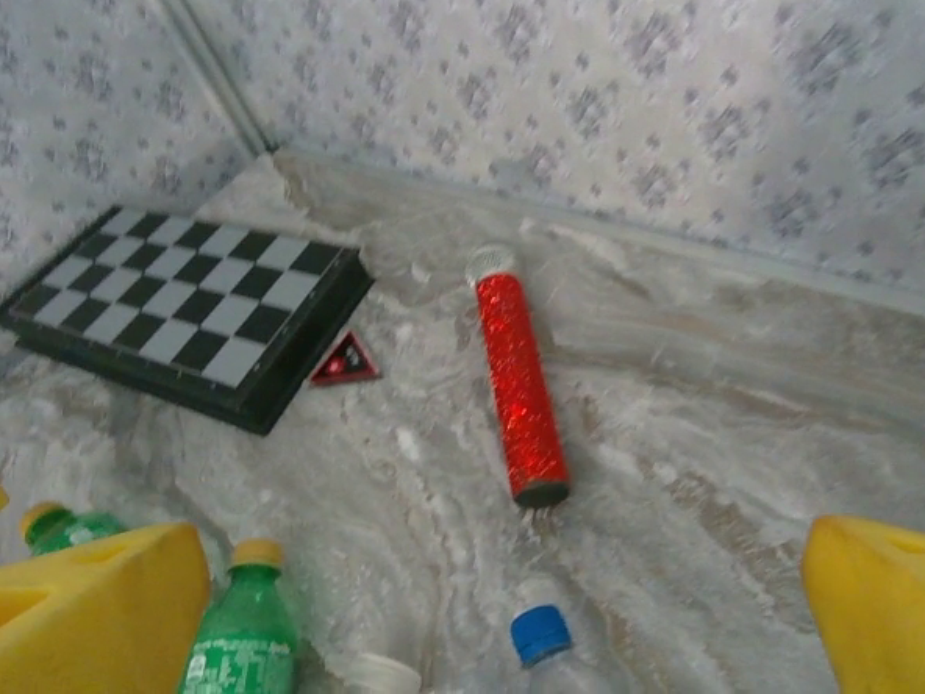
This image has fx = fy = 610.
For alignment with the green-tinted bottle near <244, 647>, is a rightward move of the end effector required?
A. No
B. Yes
A. No
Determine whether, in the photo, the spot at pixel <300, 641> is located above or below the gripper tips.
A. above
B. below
B. below
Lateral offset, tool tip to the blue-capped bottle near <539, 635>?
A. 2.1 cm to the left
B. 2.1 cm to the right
B. 2.1 cm to the right
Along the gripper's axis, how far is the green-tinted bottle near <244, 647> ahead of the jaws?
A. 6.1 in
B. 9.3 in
A. 6.1 in
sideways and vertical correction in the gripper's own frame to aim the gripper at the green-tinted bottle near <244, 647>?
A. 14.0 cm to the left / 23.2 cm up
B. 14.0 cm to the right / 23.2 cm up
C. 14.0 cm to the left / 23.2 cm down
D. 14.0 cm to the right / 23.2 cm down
C. 14.0 cm to the left / 23.2 cm down
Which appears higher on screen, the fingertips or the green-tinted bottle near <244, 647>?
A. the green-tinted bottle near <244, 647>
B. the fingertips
B. the fingertips
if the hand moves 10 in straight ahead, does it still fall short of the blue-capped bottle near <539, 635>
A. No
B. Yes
A. No
